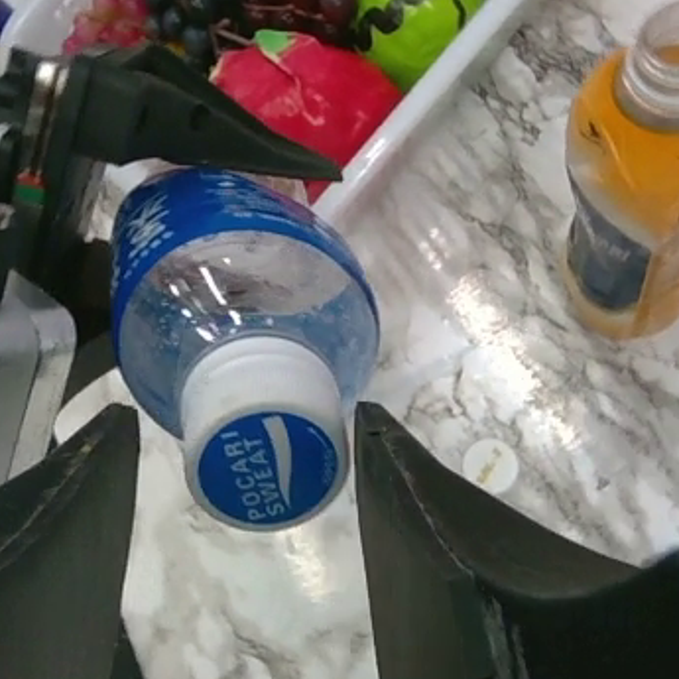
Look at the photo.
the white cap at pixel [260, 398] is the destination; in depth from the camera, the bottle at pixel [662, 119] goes closer
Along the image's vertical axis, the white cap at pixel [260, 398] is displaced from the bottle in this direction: down.
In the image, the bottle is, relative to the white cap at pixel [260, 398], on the right.
